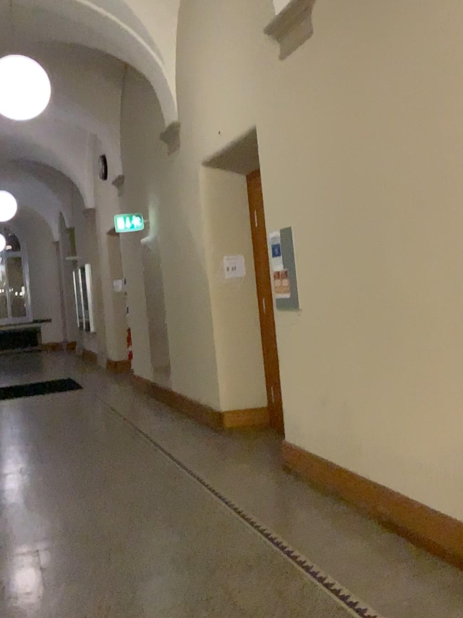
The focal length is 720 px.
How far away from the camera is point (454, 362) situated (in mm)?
3480

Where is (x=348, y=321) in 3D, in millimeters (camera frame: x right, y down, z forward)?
(722, 78, 4471)

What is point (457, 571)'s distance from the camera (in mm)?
3485

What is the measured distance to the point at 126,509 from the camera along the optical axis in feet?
16.3

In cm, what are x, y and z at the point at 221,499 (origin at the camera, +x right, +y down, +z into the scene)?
(-6, 128, 500)

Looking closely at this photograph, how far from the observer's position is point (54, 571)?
13.3ft

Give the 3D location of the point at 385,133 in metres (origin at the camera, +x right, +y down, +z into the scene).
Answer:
(0.83, -0.94, 3.81)

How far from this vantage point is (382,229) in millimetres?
3975

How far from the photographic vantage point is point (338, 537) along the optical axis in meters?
4.13

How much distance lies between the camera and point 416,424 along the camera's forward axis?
385cm

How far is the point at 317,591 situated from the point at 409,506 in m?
0.78

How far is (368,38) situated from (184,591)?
302 centimetres

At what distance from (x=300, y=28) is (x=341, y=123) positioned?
0.84 m

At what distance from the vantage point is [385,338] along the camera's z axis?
406 centimetres

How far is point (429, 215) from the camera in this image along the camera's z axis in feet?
11.6
